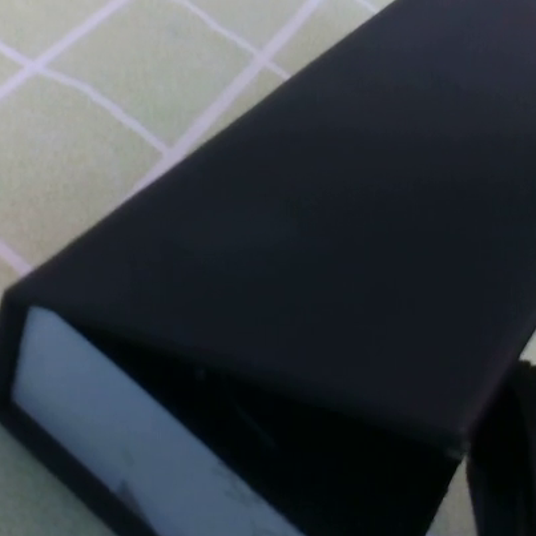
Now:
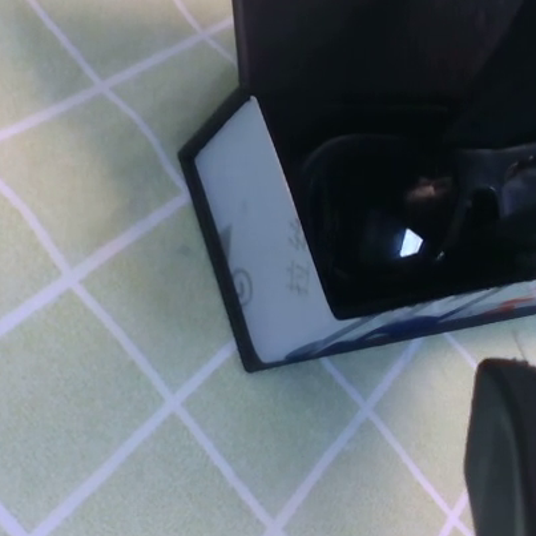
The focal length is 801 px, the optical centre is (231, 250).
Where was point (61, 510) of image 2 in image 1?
out of view
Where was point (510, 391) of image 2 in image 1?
on the gripper
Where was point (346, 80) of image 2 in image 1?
moved
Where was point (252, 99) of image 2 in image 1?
moved
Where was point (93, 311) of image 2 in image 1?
out of view
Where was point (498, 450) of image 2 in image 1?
on the gripper
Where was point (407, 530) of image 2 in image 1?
out of view
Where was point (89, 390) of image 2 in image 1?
out of view
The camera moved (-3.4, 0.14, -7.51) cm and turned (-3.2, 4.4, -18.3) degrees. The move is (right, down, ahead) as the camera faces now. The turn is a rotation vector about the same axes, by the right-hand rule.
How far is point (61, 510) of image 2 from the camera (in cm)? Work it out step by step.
In image 1: out of view, so can't triangulate
Estimated depth ≈ 17.3 cm
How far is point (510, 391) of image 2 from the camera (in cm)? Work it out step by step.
In image 1: it moves with the camera, so can't triangulate
Estimated depth ≈ 10.0 cm
